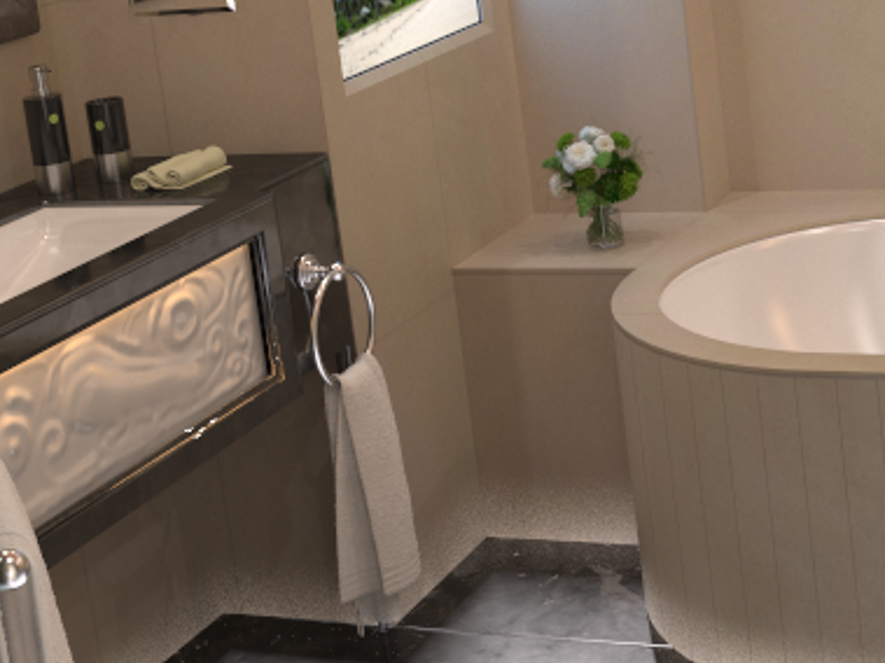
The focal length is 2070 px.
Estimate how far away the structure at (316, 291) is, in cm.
337.4
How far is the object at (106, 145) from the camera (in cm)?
342.6
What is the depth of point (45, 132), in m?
3.352
